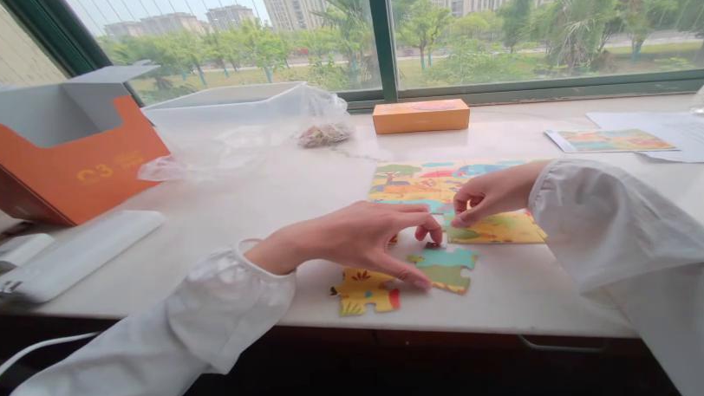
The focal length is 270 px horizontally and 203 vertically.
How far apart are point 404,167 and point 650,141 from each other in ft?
1.50

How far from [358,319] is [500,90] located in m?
0.82

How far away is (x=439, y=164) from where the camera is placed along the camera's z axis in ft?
1.53

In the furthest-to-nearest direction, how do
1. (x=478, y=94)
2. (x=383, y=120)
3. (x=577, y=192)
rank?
(x=478, y=94), (x=383, y=120), (x=577, y=192)

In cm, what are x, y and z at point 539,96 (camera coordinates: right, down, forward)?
(55.4, -39.4, 69.2)

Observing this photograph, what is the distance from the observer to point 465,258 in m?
0.29

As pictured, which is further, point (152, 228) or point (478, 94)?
point (478, 94)

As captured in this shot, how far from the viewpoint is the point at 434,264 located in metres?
0.29

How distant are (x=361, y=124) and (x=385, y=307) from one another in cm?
59.4

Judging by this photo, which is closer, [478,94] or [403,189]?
[403,189]

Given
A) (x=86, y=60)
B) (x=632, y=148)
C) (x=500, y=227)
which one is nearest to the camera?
(x=500, y=227)

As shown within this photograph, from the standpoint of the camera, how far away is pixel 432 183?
41.6 cm

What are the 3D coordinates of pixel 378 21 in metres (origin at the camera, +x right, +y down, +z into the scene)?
(0.063, -0.564, 0.586)

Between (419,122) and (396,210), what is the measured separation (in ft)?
1.33

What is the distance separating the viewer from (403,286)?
0.901ft

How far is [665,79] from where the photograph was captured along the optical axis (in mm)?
613

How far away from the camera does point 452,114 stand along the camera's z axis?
574mm

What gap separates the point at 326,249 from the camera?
0.883ft

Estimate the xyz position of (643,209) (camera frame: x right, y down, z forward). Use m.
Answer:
(0.209, 0.013, 0.172)

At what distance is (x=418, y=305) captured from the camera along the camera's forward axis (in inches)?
10.12

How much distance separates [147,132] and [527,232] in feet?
2.11

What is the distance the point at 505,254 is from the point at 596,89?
823 millimetres
